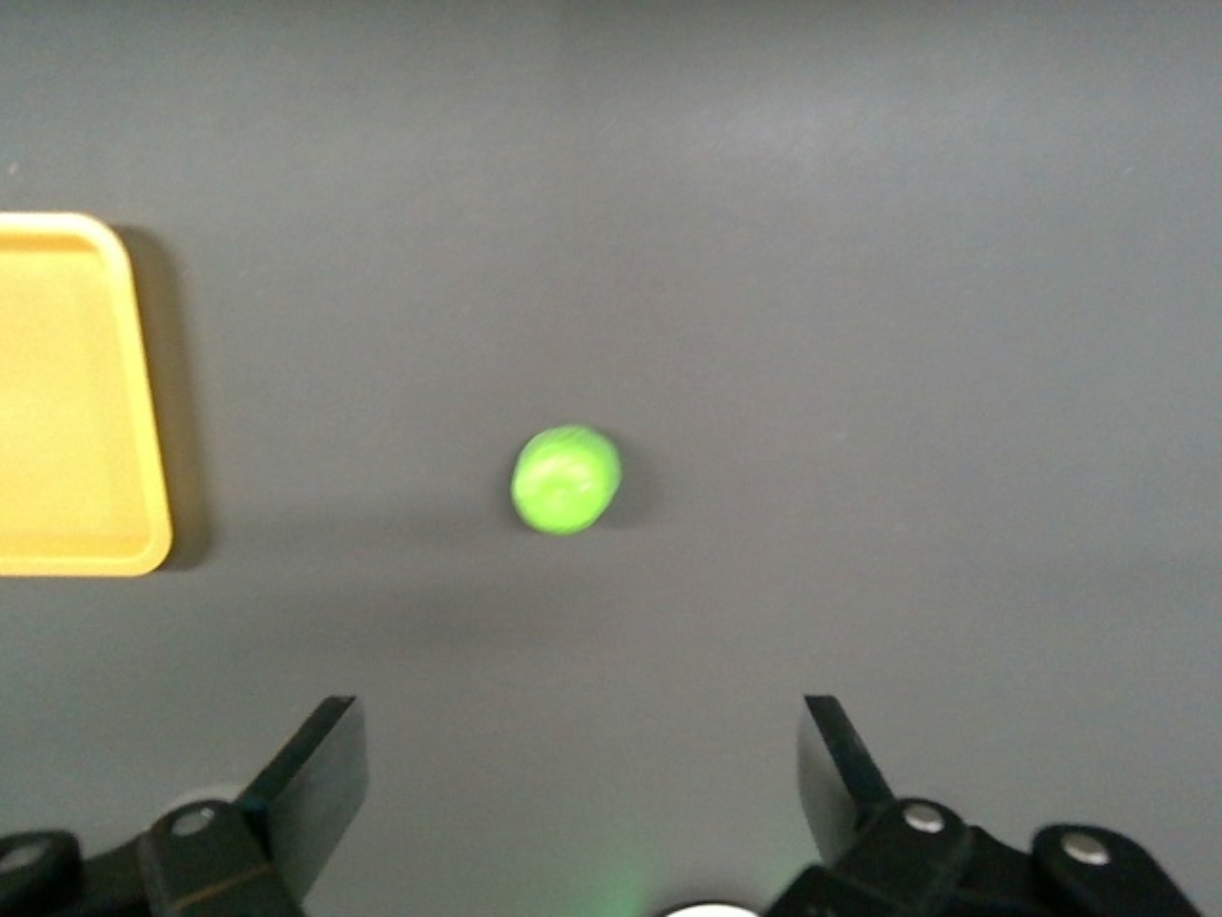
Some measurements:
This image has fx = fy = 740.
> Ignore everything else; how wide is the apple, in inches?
About 2.8 inches, judging by the image.
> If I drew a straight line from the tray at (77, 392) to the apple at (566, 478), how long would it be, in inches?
Straight line: 15.2 inches.
